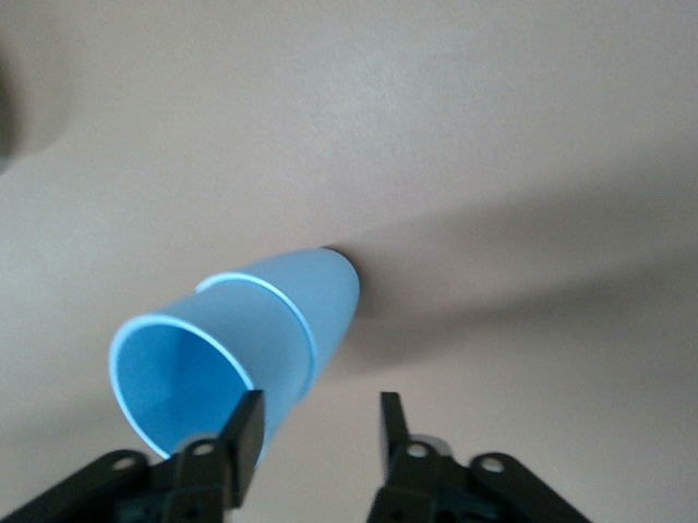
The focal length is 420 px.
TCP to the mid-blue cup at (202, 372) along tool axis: 63 mm.
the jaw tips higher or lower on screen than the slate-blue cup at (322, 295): Lower.
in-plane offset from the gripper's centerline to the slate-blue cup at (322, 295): Left: 5 mm, up: 33 mm.
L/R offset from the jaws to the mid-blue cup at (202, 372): Left: 69 mm.
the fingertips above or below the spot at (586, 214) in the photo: Below.
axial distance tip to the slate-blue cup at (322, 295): 76 mm.
